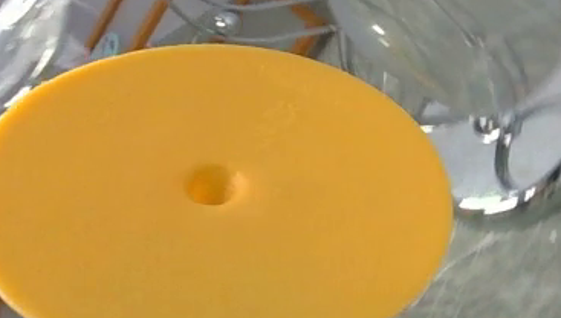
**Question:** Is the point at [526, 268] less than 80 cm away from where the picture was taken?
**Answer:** yes

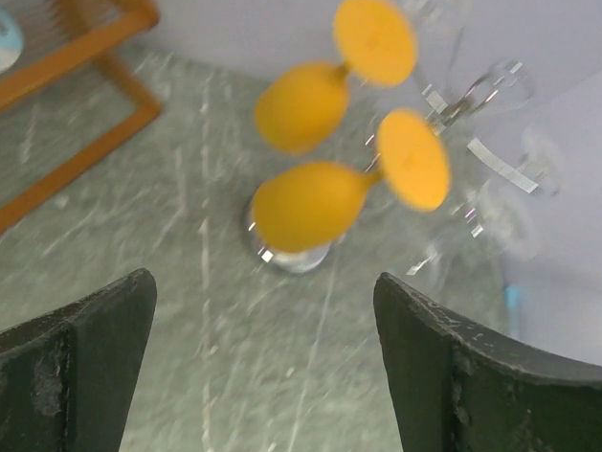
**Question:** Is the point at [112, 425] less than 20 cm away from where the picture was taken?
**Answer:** yes

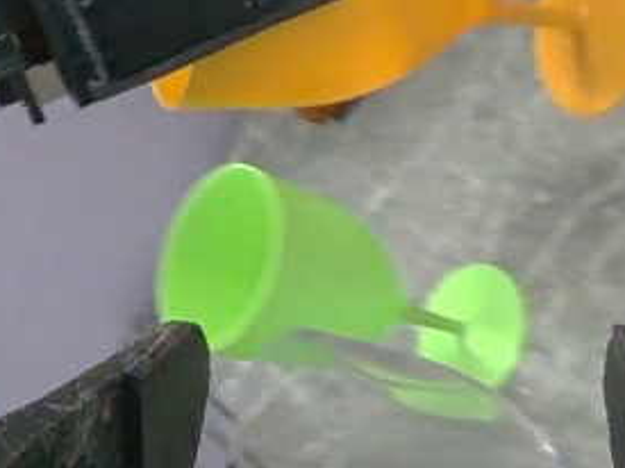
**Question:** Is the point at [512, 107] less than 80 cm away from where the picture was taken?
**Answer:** yes

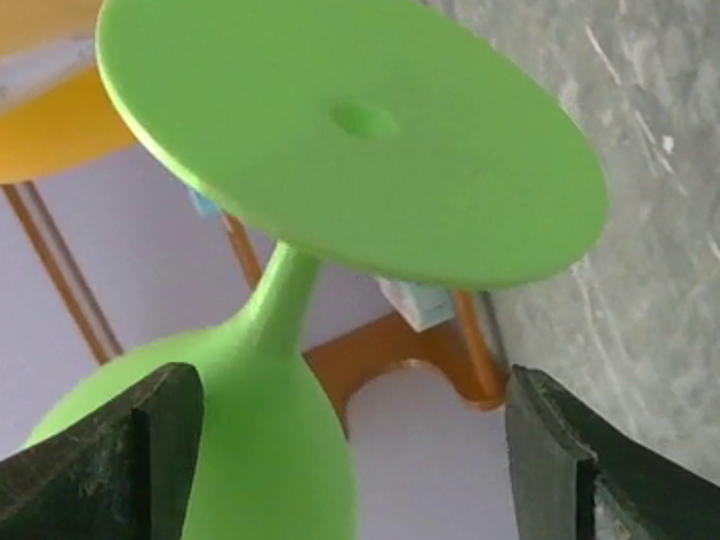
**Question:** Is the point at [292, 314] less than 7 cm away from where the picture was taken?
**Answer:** no

